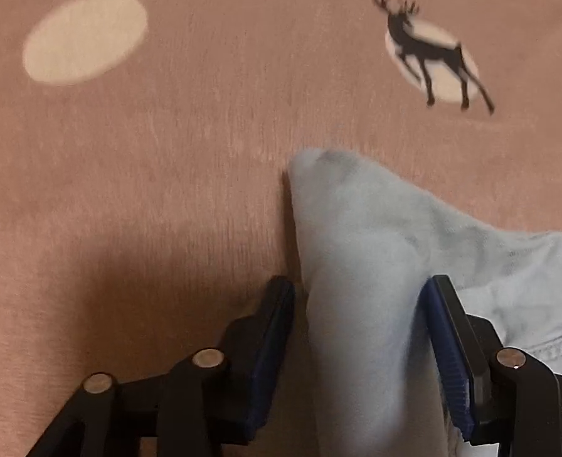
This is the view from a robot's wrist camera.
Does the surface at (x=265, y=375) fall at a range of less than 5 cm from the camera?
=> no
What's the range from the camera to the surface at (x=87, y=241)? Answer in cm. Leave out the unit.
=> 12.5
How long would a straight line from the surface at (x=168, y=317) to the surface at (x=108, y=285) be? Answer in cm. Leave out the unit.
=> 2.3
